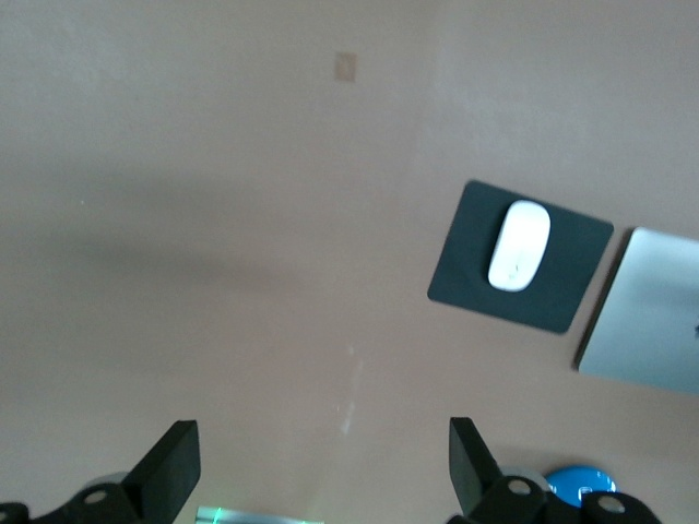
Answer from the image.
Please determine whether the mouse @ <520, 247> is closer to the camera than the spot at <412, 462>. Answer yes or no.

Yes.

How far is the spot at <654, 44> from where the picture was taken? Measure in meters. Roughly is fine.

0.49

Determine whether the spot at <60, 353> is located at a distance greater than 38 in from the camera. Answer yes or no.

No.

